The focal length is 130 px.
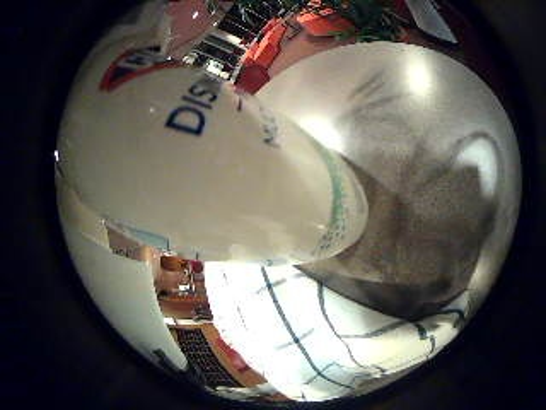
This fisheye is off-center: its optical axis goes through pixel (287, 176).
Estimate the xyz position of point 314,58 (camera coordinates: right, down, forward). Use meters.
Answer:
(0.033, -0.154, 0.137)

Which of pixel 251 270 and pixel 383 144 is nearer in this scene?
pixel 383 144

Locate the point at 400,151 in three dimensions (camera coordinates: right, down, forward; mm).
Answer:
(66, -13, 62)

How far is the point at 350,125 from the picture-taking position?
0.296ft

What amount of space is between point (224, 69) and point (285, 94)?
6.309 metres

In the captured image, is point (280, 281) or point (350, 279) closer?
point (350, 279)

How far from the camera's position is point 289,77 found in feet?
0.566

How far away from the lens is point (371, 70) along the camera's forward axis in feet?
0.261

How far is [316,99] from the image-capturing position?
0.399 ft

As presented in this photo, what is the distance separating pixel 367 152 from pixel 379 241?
57mm

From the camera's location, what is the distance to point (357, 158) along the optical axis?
83 millimetres

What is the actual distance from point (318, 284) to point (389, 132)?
4.54 inches

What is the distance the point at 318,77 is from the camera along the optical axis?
0.125 meters

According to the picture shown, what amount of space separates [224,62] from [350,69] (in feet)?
20.787

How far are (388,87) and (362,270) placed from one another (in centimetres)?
12.9

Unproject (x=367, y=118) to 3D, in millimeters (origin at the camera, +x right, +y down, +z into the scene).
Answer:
(56, -39, 81)

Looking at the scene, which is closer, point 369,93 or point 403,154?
point 403,154

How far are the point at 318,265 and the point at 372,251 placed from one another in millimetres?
44

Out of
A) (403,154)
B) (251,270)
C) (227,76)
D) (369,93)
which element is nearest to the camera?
(403,154)

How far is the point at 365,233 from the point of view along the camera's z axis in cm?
6.8

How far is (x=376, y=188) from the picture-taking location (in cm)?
7.0

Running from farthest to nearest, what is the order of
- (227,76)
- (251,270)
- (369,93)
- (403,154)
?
(227,76) → (251,270) → (369,93) → (403,154)

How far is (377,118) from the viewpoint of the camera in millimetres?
75
